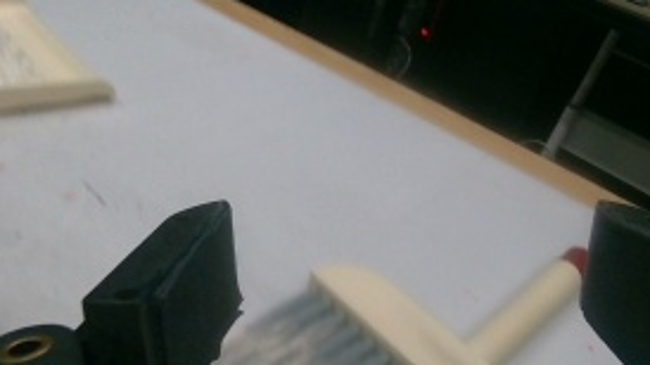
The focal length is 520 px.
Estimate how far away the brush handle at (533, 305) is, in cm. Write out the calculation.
Physical span ≈ 2.2 cm
Edge pixels: (521, 292), (547, 320)
Span in pixels = √((547 − 521)² + (320 − 292)²) = 38 px
Distance = focal length × physical span / span in pixels = 520 × 2.2 / 38 = 30.1 cm
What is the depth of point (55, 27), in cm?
43.7
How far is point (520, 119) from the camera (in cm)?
180.0
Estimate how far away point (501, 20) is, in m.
1.78
